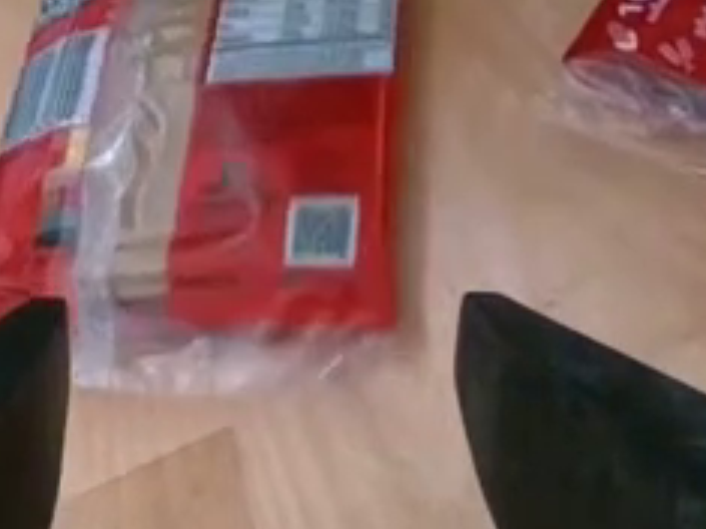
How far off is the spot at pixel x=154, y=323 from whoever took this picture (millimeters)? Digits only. 188
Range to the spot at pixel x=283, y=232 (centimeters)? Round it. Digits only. 18
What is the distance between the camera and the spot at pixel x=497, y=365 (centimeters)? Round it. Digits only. 10
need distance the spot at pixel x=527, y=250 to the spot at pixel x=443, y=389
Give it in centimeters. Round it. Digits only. 3
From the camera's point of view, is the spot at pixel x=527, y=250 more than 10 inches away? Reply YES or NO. NO
